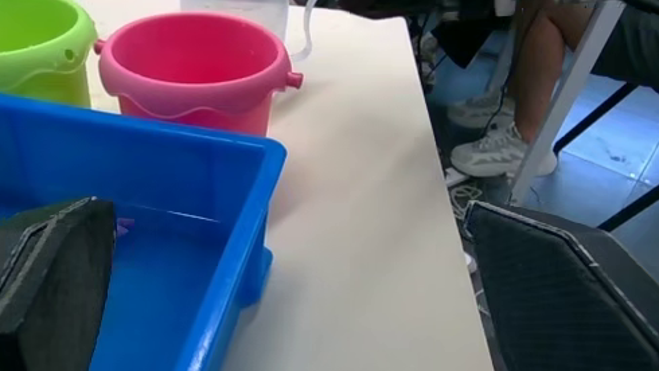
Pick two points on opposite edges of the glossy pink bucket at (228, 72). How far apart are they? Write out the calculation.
Real size ≈ 12.4 cm
Endpoints: (98, 53), (300, 84)
Size in pixels = √((300 - 98)² + (84 - 53)²) = 204 px
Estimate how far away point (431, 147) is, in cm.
42.4
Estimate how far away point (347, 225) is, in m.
0.35
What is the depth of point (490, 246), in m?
0.09
